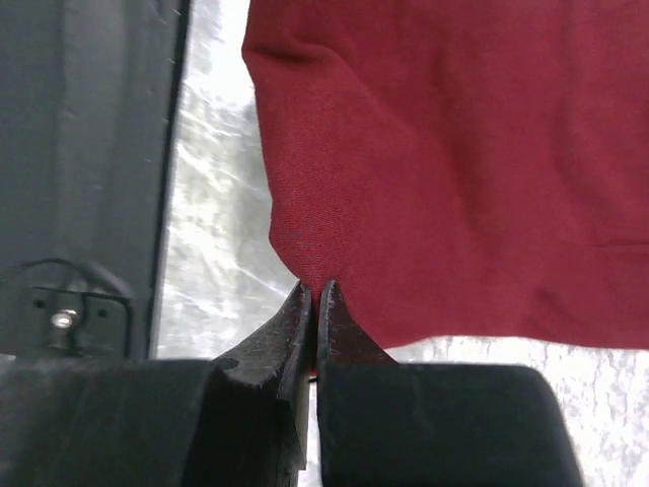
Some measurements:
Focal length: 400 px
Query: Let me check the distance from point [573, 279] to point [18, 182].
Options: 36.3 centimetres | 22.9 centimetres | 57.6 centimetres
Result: 36.3 centimetres
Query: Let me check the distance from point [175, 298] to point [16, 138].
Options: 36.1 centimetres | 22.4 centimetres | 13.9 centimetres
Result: 13.9 centimetres
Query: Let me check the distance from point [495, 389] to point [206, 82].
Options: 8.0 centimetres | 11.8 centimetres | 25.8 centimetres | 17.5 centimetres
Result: 25.8 centimetres
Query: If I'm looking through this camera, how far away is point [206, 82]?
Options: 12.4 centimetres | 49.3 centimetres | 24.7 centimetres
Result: 24.7 centimetres
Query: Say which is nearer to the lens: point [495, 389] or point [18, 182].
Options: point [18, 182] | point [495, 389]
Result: point [495, 389]
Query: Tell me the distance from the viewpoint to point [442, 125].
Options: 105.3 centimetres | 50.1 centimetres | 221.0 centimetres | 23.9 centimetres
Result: 23.9 centimetres
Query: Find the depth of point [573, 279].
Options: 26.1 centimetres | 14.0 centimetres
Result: 26.1 centimetres
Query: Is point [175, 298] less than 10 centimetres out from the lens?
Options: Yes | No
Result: No
